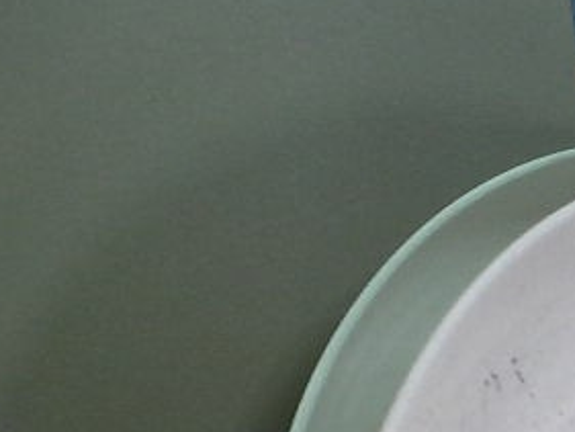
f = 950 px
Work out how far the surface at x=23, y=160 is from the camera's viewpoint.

23.7 cm.

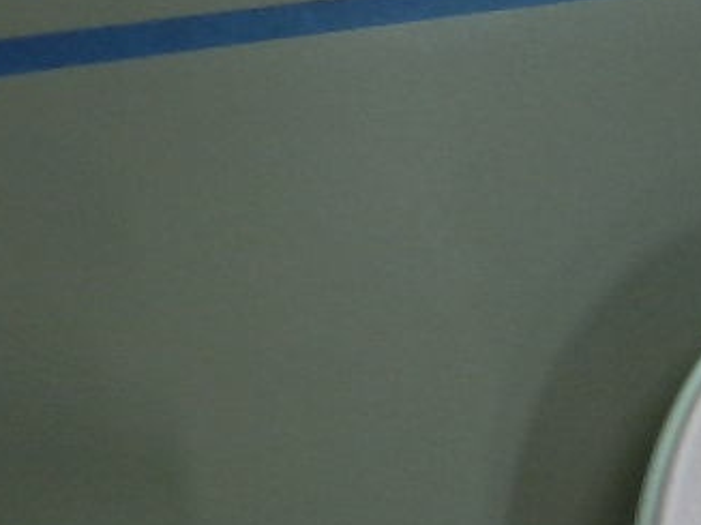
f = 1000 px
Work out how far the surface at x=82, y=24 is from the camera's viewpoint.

27.0 cm.

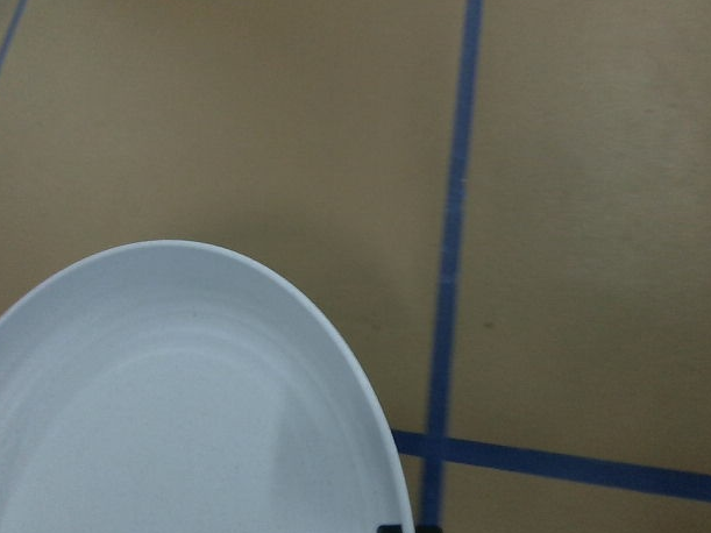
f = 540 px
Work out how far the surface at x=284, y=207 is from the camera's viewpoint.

31.7 cm.

